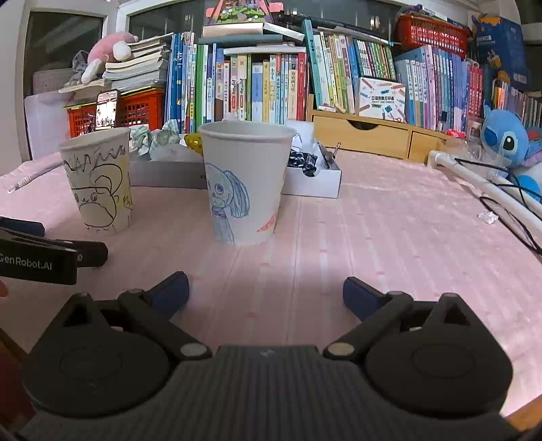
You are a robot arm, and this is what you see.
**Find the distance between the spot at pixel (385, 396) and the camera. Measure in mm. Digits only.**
38

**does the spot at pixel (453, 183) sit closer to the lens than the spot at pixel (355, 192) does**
No

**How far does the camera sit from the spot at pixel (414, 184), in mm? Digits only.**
365

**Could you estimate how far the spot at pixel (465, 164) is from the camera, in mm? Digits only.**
387

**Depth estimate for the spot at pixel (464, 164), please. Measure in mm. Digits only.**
390

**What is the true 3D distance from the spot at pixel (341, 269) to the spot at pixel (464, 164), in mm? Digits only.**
428

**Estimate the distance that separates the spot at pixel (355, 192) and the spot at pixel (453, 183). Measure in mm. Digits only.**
260

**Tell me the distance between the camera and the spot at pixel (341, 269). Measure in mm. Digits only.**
181

